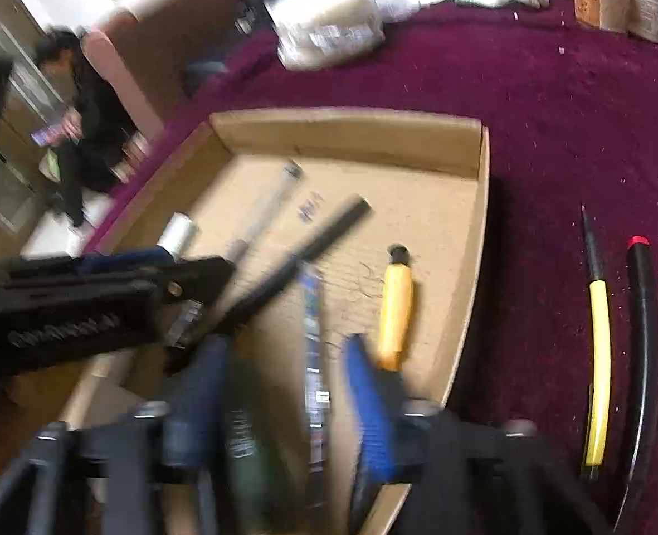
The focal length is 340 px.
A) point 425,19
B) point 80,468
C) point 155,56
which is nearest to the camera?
point 80,468

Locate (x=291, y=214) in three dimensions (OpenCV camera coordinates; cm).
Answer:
(-2.3, -3.2, 20.9)

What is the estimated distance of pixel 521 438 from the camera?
0.07 m

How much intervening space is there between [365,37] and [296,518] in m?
0.39

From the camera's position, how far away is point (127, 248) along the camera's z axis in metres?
0.20

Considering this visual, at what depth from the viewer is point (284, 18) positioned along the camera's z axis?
0.28m

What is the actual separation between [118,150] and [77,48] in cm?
53.9

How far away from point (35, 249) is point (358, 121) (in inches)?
110.01

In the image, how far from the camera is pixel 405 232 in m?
0.18

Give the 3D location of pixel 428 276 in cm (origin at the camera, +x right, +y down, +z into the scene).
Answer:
(4.9, 0.4, 16.3)

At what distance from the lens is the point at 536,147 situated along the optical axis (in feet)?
0.63

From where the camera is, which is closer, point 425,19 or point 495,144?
point 495,144

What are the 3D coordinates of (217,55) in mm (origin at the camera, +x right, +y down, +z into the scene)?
(-425, -848, 1124)

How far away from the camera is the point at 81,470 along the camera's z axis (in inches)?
2.15

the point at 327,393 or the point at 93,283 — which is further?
the point at 327,393

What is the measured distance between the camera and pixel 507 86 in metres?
0.23

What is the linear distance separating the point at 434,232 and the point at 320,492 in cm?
13.6

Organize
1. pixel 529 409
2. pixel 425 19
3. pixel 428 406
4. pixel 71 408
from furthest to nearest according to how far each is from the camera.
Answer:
pixel 425 19 → pixel 71 408 → pixel 529 409 → pixel 428 406

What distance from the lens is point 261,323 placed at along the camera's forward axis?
17.0 centimetres

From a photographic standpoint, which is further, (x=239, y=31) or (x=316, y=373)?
(x=239, y=31)

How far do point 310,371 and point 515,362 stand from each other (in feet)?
0.31

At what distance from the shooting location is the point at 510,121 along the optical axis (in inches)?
8.27

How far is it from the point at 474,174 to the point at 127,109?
143.9 cm
